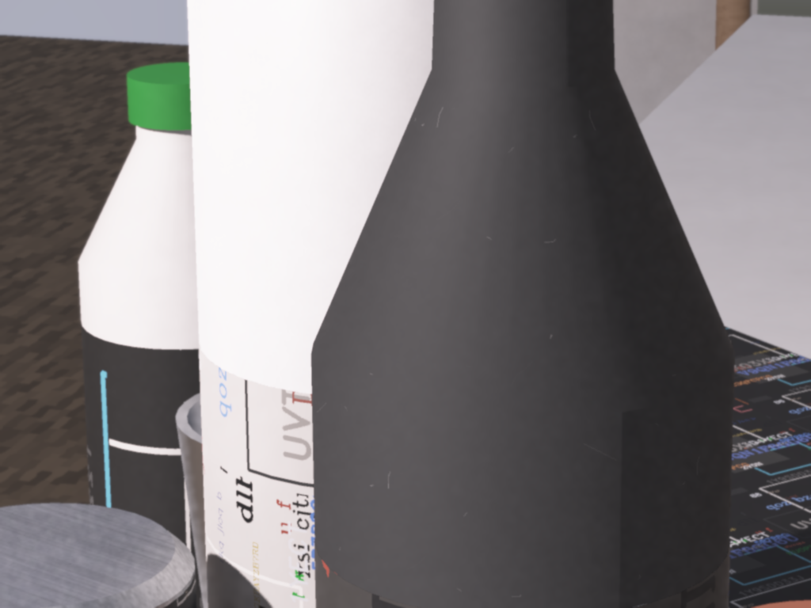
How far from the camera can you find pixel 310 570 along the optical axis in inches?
22.02

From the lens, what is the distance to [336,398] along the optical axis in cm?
45.7

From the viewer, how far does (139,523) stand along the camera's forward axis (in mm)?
568

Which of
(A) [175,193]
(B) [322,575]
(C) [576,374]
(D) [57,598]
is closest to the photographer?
(C) [576,374]

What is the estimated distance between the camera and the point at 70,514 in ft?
1.882

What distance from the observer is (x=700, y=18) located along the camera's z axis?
2.164 meters

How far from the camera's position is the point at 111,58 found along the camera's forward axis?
18.071ft

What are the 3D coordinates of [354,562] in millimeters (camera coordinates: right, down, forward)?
(-9, 45, 462)

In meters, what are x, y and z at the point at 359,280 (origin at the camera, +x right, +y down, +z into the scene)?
(-0.008, -0.004, 0.459)

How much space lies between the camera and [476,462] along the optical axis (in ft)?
1.449

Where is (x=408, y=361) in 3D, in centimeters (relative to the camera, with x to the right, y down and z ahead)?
(0.0, 1.0, 44.5)

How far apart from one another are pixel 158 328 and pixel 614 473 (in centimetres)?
31.0

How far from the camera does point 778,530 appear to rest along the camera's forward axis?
2.434 feet

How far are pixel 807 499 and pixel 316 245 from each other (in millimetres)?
273

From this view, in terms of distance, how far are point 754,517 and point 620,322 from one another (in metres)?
0.320

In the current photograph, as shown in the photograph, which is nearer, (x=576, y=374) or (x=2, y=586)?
(x=576, y=374)

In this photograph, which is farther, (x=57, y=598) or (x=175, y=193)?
(x=175, y=193)

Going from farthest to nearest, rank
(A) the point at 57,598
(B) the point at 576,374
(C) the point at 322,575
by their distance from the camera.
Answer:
(A) the point at 57,598
(C) the point at 322,575
(B) the point at 576,374

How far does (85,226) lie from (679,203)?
2.996 meters

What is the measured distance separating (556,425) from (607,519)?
0.020 meters

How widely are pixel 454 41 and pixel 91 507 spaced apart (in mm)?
175

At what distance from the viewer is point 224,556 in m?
0.578

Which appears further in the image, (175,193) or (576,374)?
(175,193)
